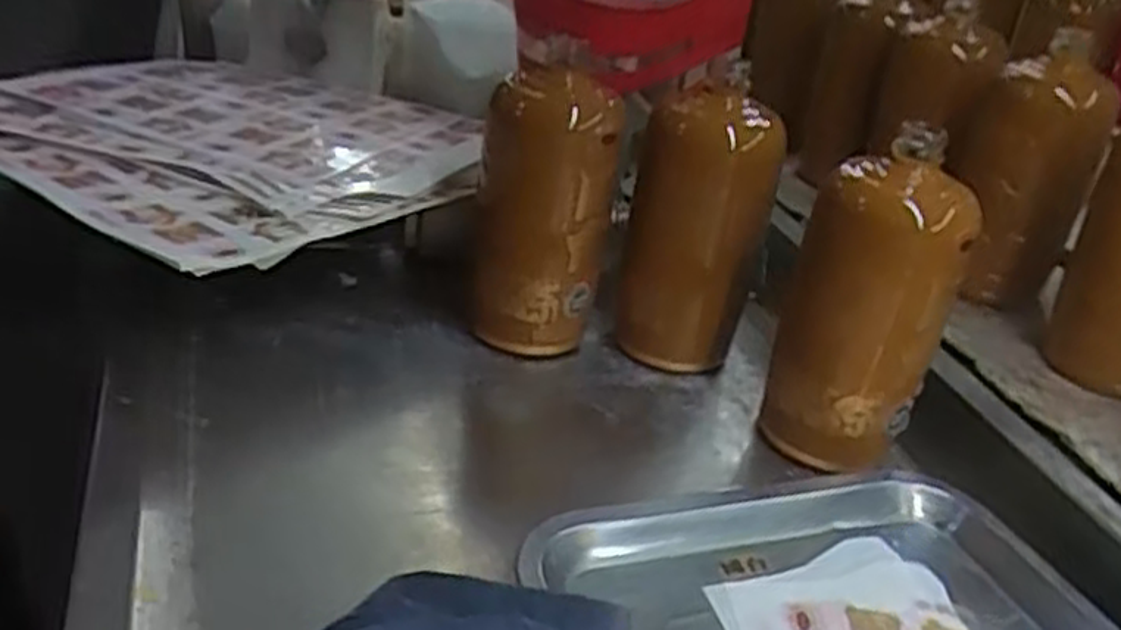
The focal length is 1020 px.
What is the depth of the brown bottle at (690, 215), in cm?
64.3
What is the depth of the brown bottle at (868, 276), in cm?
56.3
